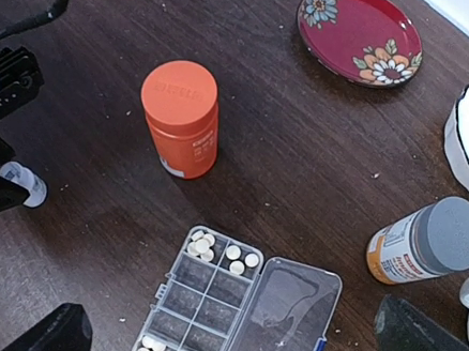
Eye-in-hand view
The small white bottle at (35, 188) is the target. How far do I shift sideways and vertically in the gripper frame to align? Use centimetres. left 17.3; down 7.4
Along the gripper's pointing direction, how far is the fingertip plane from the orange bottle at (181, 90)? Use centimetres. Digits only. 17.0
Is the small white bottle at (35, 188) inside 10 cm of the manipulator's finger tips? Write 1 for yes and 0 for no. 0
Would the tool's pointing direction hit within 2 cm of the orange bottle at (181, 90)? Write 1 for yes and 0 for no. 0
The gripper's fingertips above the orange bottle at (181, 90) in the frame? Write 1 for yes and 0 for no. 0
